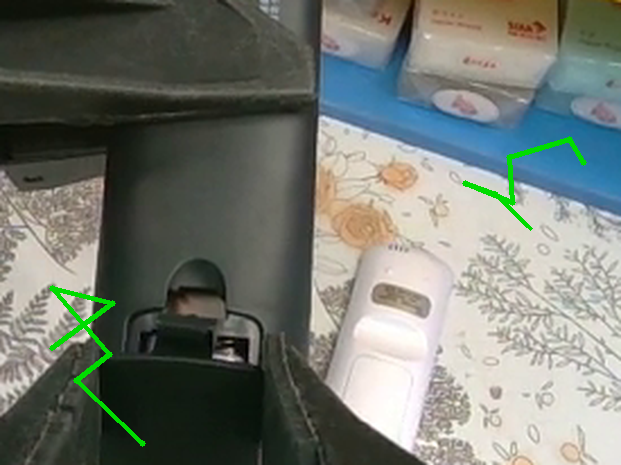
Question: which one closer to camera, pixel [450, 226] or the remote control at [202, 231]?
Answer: The remote control at [202, 231] is closer.

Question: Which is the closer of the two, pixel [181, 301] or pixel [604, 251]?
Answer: Pixel [181, 301] is nearer the lens.

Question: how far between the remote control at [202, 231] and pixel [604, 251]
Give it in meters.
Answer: My estimate is 0.344 meters.

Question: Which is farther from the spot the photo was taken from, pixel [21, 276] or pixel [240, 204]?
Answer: Pixel [21, 276] is further away.

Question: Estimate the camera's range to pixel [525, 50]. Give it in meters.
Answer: I'd say 0.456 meters.

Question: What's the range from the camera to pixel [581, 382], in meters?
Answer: Approximately 0.438 meters.

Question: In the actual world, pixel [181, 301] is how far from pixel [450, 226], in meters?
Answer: They're about 0.317 meters apart.

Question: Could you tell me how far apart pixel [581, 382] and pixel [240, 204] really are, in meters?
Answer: roughly 0.302 meters

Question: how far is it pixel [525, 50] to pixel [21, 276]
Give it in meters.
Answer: Roughly 0.274 meters.

